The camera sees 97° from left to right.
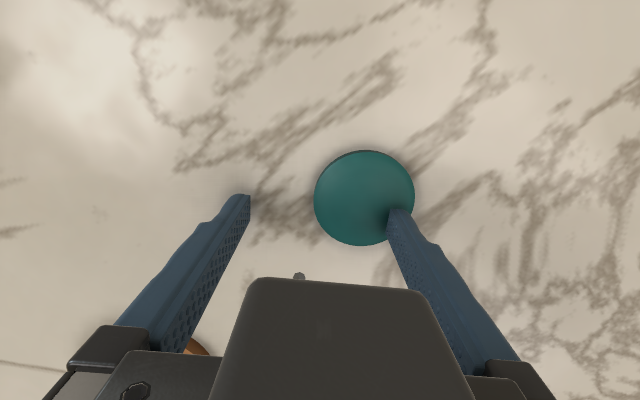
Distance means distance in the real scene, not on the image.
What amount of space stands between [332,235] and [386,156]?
5.7 cm

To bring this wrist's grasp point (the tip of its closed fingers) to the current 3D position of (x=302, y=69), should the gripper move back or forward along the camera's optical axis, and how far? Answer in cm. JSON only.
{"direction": "back", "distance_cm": 2.2}

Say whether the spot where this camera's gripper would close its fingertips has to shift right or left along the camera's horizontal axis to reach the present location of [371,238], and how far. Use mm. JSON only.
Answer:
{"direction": "right", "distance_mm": 32}

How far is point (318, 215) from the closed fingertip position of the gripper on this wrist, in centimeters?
0.2

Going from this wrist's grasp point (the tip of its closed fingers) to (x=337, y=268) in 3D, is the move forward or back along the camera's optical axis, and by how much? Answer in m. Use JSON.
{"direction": "forward", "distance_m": 0.024}

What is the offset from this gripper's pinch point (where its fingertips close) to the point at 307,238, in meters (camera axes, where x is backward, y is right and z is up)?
(-0.015, -0.008, -0.016)

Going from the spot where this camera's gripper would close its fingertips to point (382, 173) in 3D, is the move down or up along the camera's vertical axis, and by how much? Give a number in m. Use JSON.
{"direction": "up", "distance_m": 0.023}

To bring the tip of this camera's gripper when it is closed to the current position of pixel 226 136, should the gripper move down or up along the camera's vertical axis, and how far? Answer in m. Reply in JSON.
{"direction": "up", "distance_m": 0.044}

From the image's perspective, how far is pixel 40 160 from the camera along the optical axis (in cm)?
16.3

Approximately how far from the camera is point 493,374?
7.2 cm

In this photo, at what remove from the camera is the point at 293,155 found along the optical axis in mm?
163

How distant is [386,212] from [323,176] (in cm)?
4.3

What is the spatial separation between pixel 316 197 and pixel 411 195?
0.055 m

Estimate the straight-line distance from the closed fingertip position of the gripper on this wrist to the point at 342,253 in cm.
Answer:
3.7

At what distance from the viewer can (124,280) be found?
0.194 meters

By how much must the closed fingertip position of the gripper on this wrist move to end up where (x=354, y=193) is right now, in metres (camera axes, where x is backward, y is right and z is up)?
(0.005, 0.020, 0.012)

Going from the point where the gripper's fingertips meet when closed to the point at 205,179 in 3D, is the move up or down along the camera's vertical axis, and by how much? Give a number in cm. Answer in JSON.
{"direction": "up", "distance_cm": 2.1}

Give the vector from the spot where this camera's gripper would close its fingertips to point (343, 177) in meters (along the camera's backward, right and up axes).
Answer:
(0.009, 0.013, 0.021)

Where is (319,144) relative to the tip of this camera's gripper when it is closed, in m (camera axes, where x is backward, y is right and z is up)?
(0.007, 0.000, 0.040)

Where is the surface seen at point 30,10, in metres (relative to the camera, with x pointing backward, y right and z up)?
(-0.136, -0.138, 0.090)
